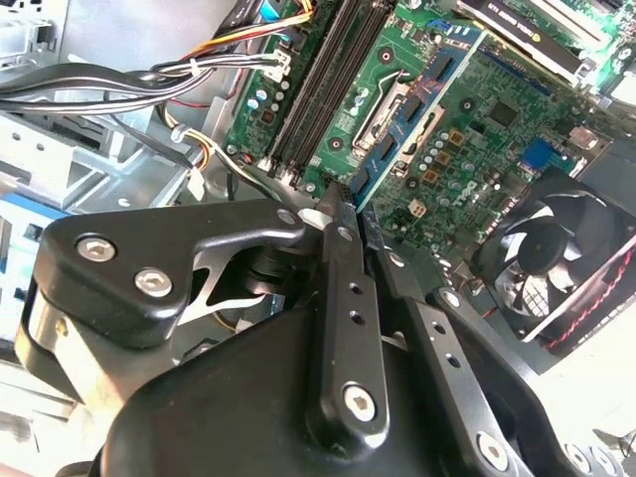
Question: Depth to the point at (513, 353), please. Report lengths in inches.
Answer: about 4.2 in

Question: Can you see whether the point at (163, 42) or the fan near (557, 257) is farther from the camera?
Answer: the point at (163, 42)

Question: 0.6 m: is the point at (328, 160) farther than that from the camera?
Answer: no

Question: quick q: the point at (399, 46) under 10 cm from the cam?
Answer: no

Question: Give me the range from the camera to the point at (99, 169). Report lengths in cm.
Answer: about 22.6 cm

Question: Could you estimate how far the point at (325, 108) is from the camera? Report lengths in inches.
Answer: about 11.8 in

